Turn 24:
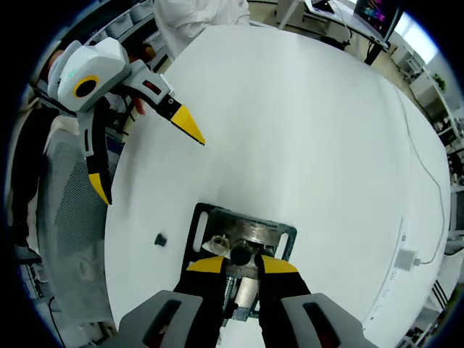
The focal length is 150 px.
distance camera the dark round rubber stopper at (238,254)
Around 116 mm.

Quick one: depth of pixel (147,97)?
Around 119 mm.

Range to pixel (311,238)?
Around 186 mm.

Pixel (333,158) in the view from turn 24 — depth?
Around 200 mm.

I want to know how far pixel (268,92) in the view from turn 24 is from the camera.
Around 221 mm.

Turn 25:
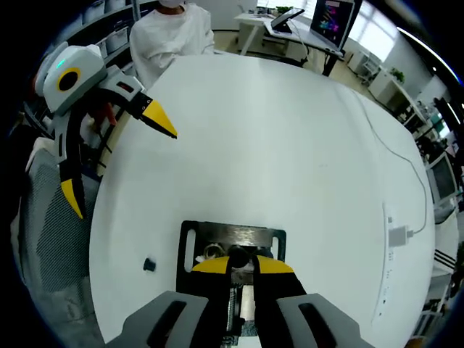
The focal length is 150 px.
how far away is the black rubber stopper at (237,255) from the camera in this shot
Around 122 mm.

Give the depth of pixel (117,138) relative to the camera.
Around 227 mm.

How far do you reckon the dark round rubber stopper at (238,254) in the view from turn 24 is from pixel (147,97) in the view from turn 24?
Around 175 mm.

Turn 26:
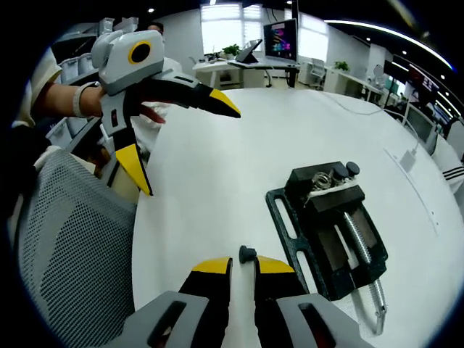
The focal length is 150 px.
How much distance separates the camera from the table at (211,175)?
Around 222 mm.

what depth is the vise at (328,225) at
Around 137 mm.

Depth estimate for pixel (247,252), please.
Around 138 mm.

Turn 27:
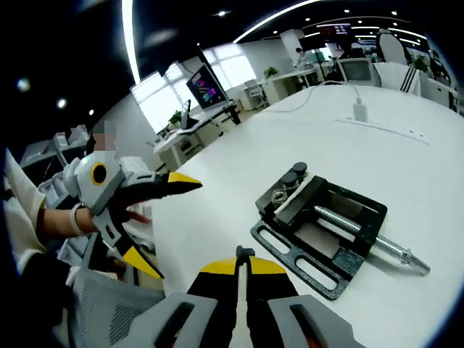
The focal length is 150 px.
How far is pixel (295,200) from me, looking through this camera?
Around 170 mm.

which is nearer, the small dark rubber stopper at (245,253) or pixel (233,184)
The small dark rubber stopper at (245,253).

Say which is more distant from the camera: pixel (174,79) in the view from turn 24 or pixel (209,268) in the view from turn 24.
Pixel (174,79) in the view from turn 24.

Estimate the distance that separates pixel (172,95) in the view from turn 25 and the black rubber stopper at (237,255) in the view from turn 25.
Around 332 mm.

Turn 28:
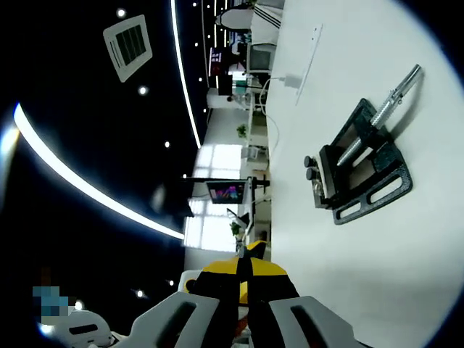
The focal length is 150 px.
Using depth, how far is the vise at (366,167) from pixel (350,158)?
Around 27 mm.

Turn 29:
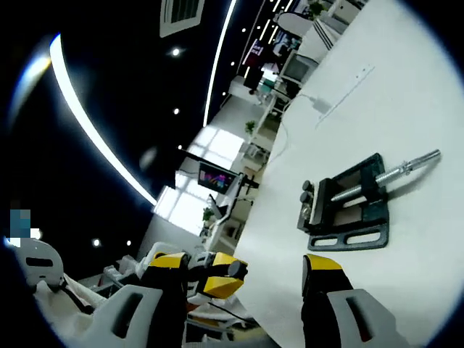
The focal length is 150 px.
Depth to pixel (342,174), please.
Around 230 mm.

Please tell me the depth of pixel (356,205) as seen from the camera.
Around 155 mm.

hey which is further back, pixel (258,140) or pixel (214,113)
Pixel (214,113).

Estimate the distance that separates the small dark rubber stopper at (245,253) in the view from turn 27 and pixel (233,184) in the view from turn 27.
Around 220 mm.

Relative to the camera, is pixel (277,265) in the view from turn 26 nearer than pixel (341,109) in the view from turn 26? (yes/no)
Yes.

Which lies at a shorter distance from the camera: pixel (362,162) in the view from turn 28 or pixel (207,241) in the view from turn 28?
Pixel (362,162) in the view from turn 28.

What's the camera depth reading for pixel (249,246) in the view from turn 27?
Around 203 mm.

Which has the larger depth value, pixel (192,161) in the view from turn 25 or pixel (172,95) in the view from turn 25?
Pixel (172,95) in the view from turn 25.

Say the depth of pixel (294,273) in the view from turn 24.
Around 73 mm.

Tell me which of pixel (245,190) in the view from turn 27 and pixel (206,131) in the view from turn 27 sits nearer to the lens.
Pixel (245,190) in the view from turn 27.

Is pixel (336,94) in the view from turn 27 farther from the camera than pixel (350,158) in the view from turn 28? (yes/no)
Yes.

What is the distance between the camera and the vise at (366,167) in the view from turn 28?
Around 128 mm.

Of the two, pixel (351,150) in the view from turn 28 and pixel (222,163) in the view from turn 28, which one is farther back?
Pixel (222,163) in the view from turn 28.

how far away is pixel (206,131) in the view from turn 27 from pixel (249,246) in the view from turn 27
Around 3046 mm.

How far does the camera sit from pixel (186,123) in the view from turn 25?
Around 245 mm.

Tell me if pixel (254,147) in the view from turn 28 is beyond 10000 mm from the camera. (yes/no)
No.

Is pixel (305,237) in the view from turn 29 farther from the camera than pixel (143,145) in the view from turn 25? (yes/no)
Yes.

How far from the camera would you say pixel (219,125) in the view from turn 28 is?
Around 5283 mm.

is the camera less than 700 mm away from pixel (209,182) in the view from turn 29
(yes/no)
No.

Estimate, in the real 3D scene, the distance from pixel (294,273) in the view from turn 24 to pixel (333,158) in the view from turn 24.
Around 189 mm.

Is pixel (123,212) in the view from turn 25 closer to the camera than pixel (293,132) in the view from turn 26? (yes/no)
Yes.

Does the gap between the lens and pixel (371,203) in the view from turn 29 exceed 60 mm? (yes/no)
Yes.

